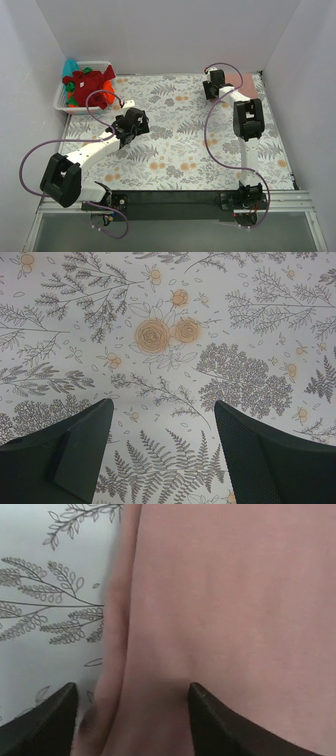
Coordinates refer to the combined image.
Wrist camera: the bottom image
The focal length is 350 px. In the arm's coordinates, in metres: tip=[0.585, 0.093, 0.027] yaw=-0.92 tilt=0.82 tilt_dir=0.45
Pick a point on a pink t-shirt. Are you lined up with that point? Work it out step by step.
Pink t-shirt: pixel (270, 577)
Spot straight below the gripper: (132, 690)
Gap right in the picture ≈ 0.061 m
Gap up in the picture ≈ 0.048 m
Picture right, in the arm's axes = (cos(yaw), sin(yaw)) = (cos(-0.92), sin(-0.92)) = (0.606, -0.796)
Picture up, in the arm's axes = (-sin(yaw), cos(yaw)) = (0.796, 0.606)
Move = gap right × picture right + gap up × picture up = 0.061 × (0.606, -0.796) + 0.048 × (0.796, 0.606) = (0.075, -0.019) m
New position = tip + move = (0.585, 0.093) + (0.075, -0.019) = (0.660, 0.074) m
Length of the move = √(0.075² + (-0.019)²) = 0.077 m
Lined up (within 0.02 m)? 0.077 ≥ 0.02, so no
